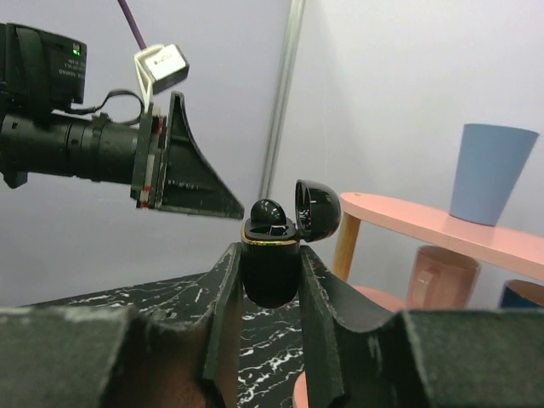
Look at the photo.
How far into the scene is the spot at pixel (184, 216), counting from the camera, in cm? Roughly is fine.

approx. 93 cm

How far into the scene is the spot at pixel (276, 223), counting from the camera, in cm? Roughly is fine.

approx. 13 cm

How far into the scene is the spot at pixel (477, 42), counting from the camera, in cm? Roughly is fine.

approx. 64 cm

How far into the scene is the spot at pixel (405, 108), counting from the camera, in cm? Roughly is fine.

approx. 75 cm

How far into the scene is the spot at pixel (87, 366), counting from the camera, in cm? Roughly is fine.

approx. 3 cm

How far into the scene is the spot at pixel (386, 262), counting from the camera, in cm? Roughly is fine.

approx. 81 cm

